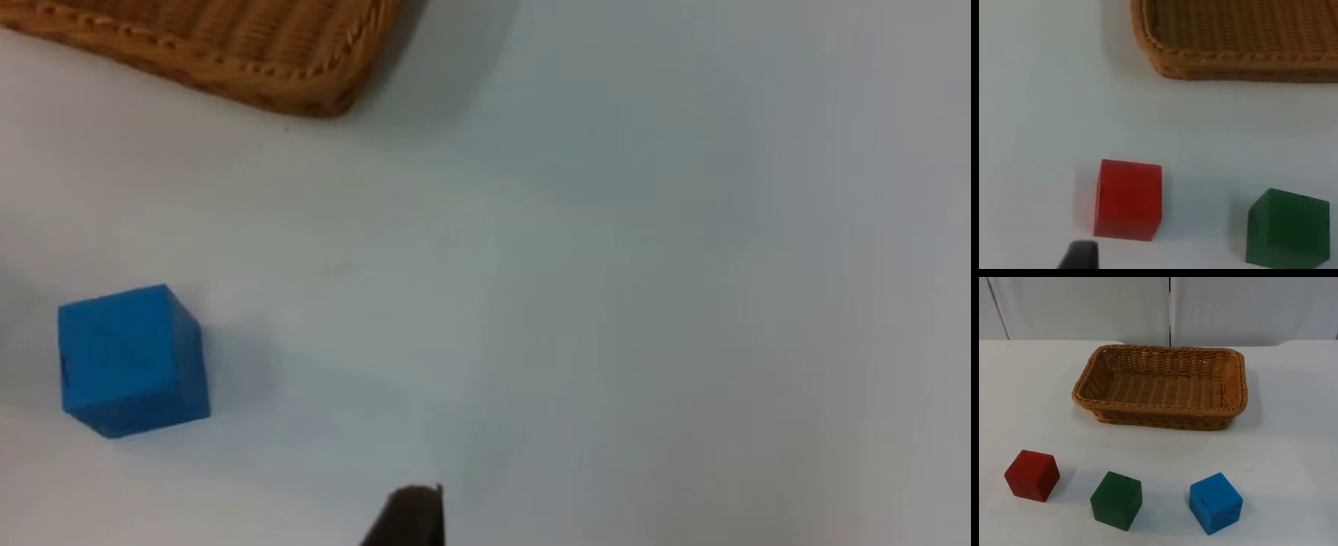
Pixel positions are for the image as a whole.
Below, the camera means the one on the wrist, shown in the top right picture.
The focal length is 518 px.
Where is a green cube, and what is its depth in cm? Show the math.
Location: (1288, 230)
Endpoints: (1247, 222), (1330, 241)
Apparent size = √((1330 - 1247)² + (241 - 222)²) = 85 px
Physical size ≈ 6.8 cm
Distance from the camera = focal length · physical size / apparent size = 518 · 6.8 / 85 = 41.4 cm
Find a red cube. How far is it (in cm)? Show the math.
Location: (1128, 199)
Endpoints: (1125, 239), (1133, 162)
Apparent size = √((1133 - 1125)² + (239 - 162)²) = 77 px
Physical size ≈ 6.4 cm
Distance from the camera = focal length · physical size / apparent size = 518 · 6.4 / 77 = 43.1 cm
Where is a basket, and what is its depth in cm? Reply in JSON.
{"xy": [1246, 67], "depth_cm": 47.0}
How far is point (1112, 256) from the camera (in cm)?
42.6
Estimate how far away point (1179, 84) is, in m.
0.53
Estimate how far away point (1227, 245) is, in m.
0.44
